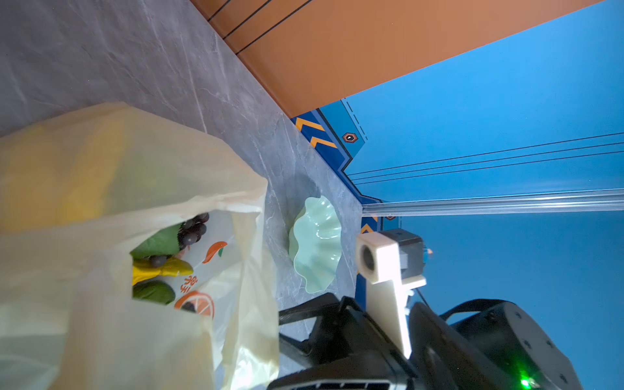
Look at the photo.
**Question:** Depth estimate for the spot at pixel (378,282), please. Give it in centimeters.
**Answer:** 16.9 centimetres

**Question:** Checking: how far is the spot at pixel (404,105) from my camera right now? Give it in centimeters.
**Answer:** 52.1 centimetres

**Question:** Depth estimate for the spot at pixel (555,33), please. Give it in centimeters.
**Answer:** 35.0 centimetres

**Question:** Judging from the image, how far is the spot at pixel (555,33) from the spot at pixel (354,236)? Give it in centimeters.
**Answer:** 70.2 centimetres

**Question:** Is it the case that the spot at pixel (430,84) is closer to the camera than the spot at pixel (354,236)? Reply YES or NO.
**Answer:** YES

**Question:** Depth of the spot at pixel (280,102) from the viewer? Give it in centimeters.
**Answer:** 58.8 centimetres

